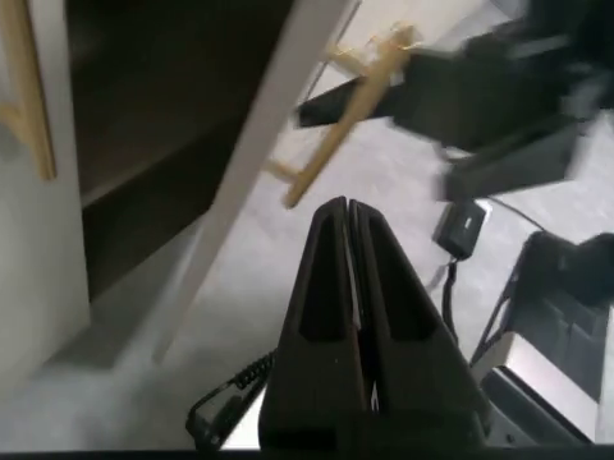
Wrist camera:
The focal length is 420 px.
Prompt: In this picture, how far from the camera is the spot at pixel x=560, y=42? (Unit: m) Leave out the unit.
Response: 0.218

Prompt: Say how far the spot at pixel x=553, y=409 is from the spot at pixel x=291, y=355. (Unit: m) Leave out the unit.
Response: 0.488

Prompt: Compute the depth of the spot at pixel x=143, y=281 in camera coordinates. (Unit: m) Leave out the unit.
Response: 0.725

